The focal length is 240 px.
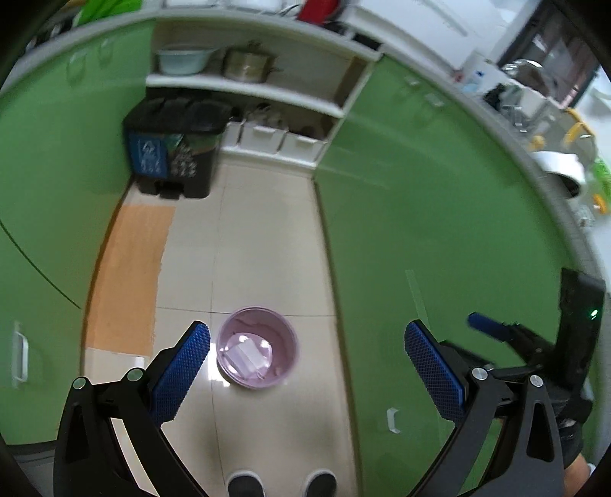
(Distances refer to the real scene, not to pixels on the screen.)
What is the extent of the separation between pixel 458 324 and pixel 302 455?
0.633 metres

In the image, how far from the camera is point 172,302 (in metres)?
0.686

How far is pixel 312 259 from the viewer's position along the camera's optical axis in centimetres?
99.3

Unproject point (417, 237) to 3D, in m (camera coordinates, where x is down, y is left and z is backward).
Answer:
(-0.051, -0.266, -0.529)

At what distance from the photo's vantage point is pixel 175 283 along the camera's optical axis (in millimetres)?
720

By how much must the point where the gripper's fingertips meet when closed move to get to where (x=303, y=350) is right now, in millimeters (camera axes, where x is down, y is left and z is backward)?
(286, 19, -648)

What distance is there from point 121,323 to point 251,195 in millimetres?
777

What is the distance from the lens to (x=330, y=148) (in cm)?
104.8

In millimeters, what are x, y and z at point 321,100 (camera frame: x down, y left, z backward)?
(-763, -62, -949)

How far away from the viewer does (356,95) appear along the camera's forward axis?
2.701 ft

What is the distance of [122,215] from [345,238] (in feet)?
3.039

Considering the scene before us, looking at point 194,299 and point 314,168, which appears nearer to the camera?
point 194,299

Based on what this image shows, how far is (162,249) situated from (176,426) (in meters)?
0.620

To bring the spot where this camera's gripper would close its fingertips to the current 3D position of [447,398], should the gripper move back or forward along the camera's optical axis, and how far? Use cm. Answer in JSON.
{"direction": "back", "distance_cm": 6.6}

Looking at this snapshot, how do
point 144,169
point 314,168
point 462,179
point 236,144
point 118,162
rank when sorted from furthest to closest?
point 314,168 → point 236,144 → point 144,169 → point 118,162 → point 462,179

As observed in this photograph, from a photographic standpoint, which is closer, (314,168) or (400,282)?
(400,282)

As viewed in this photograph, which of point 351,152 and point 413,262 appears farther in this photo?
point 351,152

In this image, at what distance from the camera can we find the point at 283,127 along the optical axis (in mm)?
1048

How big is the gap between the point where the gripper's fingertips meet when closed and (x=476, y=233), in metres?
0.410

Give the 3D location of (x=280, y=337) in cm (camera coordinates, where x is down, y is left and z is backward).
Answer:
(22.8, 8.2, -65.7)

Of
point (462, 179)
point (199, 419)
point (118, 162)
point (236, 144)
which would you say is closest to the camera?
point (462, 179)

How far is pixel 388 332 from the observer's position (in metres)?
0.594

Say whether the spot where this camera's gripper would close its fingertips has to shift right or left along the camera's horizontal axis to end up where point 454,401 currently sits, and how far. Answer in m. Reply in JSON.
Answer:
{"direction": "right", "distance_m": 0.051}

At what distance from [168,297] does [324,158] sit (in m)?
0.949

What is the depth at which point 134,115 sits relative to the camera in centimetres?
55.0

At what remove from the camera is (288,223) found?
41.05 inches

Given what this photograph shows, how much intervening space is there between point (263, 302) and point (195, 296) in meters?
0.242
